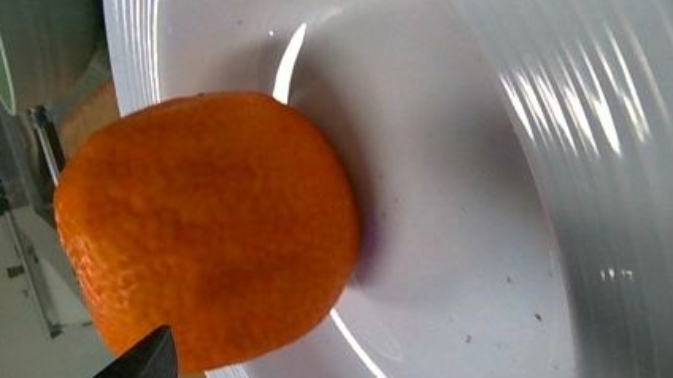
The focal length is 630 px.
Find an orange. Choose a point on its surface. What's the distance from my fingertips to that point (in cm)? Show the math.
Where the fingertips would meet: pixel (420, 341), depth ≈ 10.0 cm
Orange: pixel (208, 219), depth ≈ 13.5 cm
Forward = object depth - fingertip depth = 13.5 - 10.0 = 3.5 cm
Right of the fingertips ≈ -4.2 cm
Down from the fingertips ≈ -1.8 cm
Distance = sqrt(forward^2 + right^2 + down^2) = sqrt(3.5^2 + (-4.2)^2 + (-1.8)^2) = 5.8 cm
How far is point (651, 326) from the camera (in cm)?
7.0
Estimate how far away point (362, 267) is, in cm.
17.8
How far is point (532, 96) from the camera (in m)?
0.074
